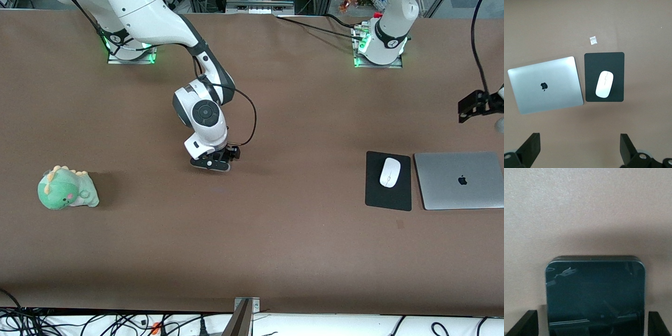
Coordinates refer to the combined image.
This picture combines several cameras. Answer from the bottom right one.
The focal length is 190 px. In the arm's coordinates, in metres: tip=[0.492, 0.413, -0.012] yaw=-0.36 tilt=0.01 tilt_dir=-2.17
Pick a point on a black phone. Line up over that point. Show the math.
Black phone: pixel (595, 310)
Spot straight below the gripper: (595, 316)
Error right in the picture ≈ 0.003 m
Error up in the picture ≈ 0.016 m
Picture right, in the arm's axes = (cos(yaw), sin(yaw)) = (cos(-0.36), sin(-0.36)) = (0.936, -0.352)
Picture up, in the arm's axes = (-sin(yaw), cos(yaw)) = (0.352, 0.936)
Move = error right · picture right + error up · picture up = 0.003 · (0.936, -0.352) + 0.016 · (0.352, 0.936) = (0.008, 0.014) m
Target = tip + move = (0.492, 0.413) + (0.008, 0.014) = (0.500, 0.427) m
Length of the move = √(0.008² + 0.014²) = 0.016 m
Lined up already (within 0.02 m)? 0.016 < 0.02, so yes
